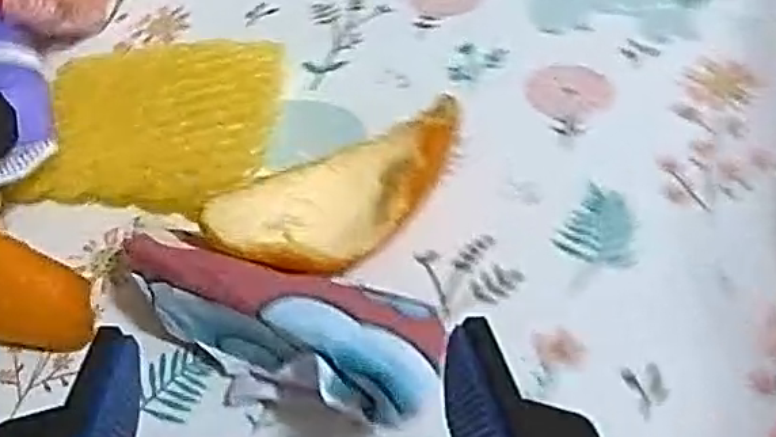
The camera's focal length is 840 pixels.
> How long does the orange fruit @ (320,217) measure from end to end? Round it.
Approx. 6 centimeters
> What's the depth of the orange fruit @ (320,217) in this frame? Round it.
Approx. 20 centimeters
